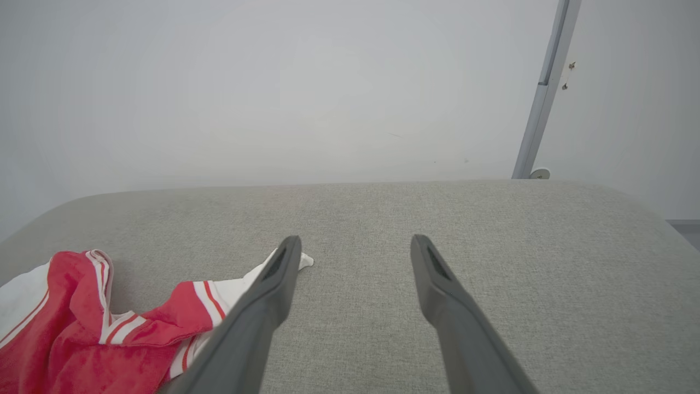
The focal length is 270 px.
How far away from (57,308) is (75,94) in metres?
0.577

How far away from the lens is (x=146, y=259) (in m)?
0.335

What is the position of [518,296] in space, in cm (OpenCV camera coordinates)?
(15.7, 7.4, 24.9)

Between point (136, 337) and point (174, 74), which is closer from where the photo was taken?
point (136, 337)

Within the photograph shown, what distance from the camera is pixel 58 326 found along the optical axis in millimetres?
256

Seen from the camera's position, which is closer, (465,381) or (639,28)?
(465,381)

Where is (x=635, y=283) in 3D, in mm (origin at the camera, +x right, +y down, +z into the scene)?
(280, 64, 252)

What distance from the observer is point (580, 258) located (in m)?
0.282

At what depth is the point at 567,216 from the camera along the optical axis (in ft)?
1.110

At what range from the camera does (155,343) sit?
21.8 cm

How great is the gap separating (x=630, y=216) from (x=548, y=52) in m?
0.348

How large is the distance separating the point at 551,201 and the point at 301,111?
463mm

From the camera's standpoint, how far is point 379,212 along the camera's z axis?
0.369 meters

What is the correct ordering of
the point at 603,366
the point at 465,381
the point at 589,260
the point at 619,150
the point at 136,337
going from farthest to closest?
the point at 619,150, the point at 589,260, the point at 136,337, the point at 603,366, the point at 465,381

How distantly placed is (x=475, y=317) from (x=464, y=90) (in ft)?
1.736

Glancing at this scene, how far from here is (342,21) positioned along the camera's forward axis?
45.1cm

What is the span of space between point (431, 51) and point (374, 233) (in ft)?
1.157

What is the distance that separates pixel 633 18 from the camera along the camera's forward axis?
446 millimetres

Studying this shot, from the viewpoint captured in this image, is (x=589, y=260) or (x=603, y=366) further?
(x=589, y=260)

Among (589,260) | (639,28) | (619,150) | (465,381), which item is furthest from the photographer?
(619,150)

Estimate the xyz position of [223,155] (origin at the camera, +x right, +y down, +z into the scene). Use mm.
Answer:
(-301, -147, 633)

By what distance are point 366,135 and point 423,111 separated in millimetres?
122

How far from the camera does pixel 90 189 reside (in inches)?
29.30
